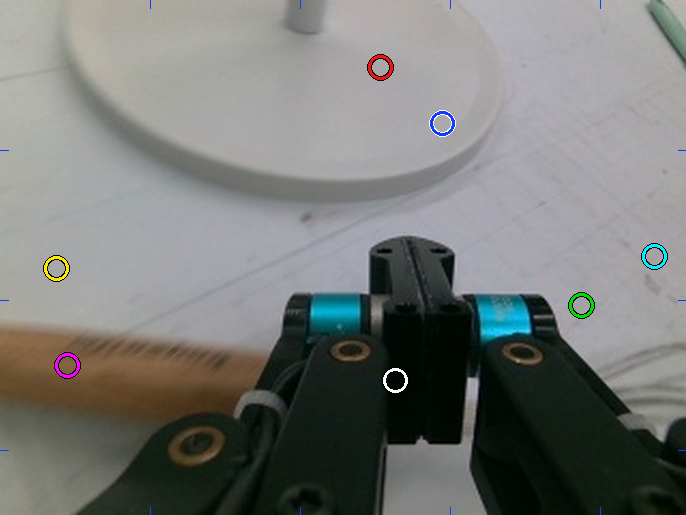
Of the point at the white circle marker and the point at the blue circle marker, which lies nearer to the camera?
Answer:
point at the white circle marker
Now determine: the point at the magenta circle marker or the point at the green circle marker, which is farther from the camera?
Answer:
point at the green circle marker
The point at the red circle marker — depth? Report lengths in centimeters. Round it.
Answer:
22
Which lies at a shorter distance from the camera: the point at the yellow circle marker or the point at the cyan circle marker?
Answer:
point at the yellow circle marker
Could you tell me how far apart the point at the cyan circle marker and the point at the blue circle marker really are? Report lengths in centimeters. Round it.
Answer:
11
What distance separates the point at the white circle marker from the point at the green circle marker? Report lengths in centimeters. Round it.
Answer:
14
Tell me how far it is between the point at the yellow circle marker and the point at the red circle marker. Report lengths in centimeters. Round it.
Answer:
16
